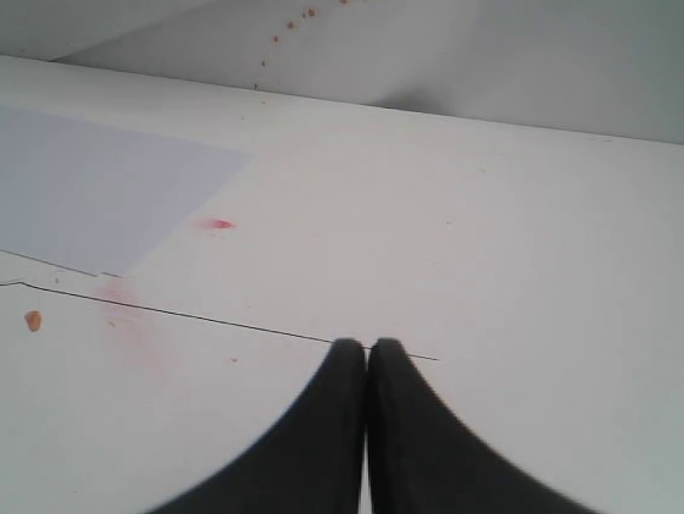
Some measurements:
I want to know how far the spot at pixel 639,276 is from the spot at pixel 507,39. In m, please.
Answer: Estimated: 0.31 metres.
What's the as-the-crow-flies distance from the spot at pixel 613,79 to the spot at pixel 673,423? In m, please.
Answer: ~0.42 metres
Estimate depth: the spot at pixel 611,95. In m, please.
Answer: The spot at pixel 611,95 sits about 0.65 metres away.
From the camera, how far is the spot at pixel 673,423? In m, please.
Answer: Estimated at 0.35 metres.
